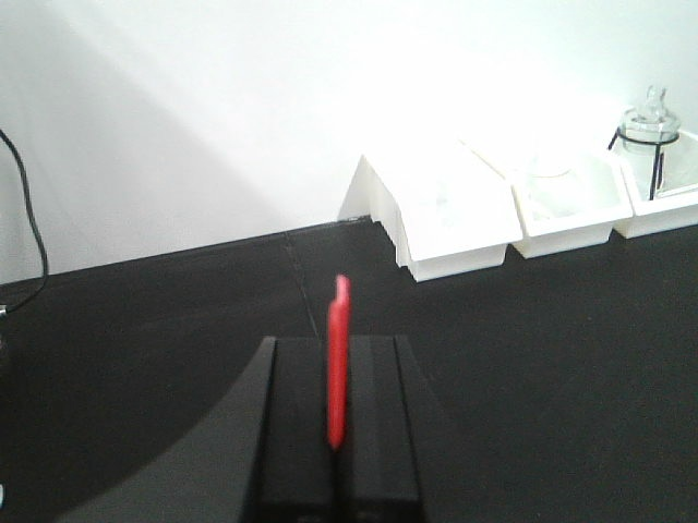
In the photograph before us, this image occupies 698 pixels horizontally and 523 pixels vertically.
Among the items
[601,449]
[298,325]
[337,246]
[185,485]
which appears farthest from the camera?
[337,246]

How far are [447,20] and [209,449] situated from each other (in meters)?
0.804

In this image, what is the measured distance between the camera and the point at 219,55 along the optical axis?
736 mm

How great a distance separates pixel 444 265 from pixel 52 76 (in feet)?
1.870

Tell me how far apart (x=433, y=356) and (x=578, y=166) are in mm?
399

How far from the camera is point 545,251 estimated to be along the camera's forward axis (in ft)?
2.502

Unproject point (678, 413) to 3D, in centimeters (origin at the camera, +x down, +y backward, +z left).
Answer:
(17.2, -52.8, -33.3)

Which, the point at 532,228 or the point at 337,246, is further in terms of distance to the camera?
the point at 337,246

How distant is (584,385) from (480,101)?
473mm

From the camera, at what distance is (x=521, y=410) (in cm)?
54.7

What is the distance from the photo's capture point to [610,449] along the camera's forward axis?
50.2cm

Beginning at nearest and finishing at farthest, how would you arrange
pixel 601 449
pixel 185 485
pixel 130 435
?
pixel 185 485, pixel 601 449, pixel 130 435

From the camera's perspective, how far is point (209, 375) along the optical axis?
2.054ft

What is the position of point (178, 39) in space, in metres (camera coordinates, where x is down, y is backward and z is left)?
(-0.261, -0.715, 0.209)

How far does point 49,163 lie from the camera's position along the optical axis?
2.478 ft

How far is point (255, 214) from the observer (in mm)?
866

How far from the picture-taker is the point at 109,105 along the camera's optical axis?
2.413ft

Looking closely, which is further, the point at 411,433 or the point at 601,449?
the point at 601,449

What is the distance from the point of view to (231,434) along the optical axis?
0.081m

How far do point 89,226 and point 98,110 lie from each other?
7.05 inches

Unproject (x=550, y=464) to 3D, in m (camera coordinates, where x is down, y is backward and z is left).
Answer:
(0.207, -0.494, -0.194)

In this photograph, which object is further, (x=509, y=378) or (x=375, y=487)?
(x=509, y=378)

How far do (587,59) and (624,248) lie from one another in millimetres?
316
